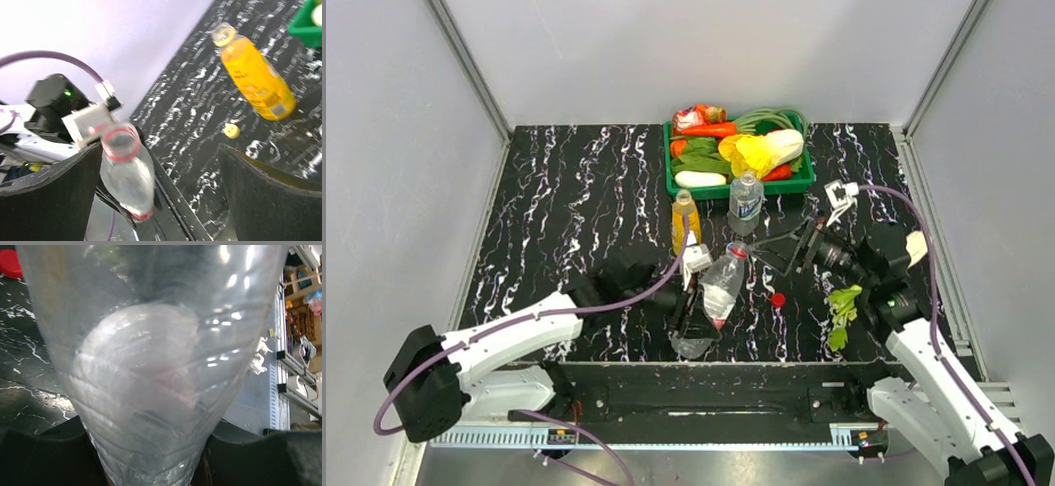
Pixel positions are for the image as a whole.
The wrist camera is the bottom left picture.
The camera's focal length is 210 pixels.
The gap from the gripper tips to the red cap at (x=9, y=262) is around 247 millimeters.
